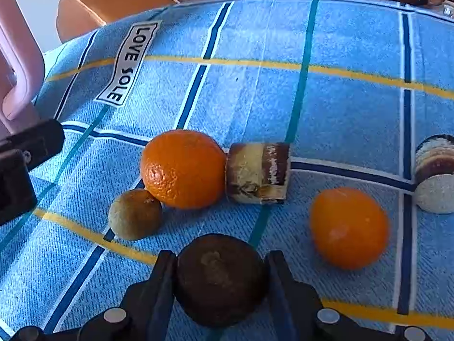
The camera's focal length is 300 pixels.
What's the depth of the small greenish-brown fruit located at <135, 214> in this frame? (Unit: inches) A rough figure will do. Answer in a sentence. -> The small greenish-brown fruit located at <135, 214> lies at roughly 6in from the camera.
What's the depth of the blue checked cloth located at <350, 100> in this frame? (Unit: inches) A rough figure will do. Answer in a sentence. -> The blue checked cloth located at <350, 100> lies at roughly 7in from the camera.
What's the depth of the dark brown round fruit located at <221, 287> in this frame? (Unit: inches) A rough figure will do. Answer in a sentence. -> The dark brown round fruit located at <221, 287> lies at roughly 4in from the camera.
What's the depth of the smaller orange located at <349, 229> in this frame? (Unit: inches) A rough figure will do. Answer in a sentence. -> The smaller orange located at <349, 229> lies at roughly 4in from the camera.
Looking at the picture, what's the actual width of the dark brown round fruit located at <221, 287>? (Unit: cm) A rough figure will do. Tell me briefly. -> The dark brown round fruit located at <221, 287> measures 4cm across.
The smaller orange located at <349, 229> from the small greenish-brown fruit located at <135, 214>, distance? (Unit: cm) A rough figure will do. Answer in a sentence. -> The distance from the smaller orange located at <349, 229> to the small greenish-brown fruit located at <135, 214> is 10cm.
